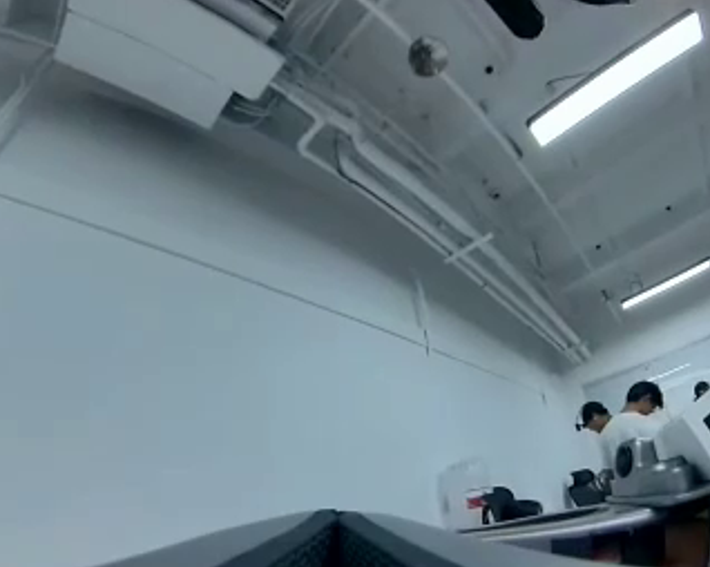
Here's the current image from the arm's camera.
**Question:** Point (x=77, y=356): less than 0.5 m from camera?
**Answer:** No

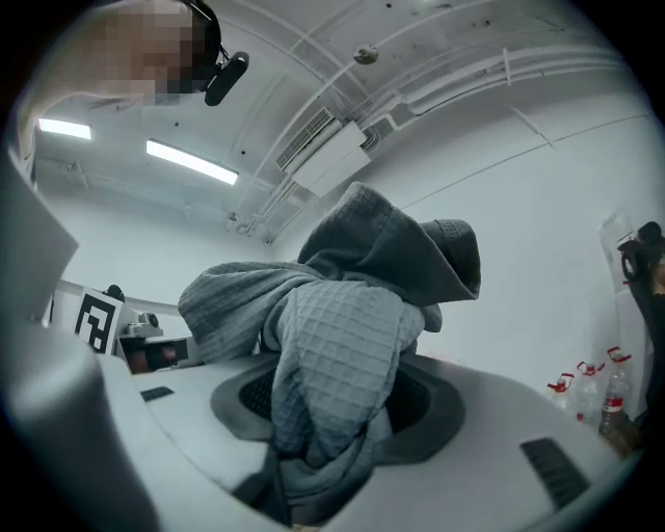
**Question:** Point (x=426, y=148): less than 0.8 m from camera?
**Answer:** No

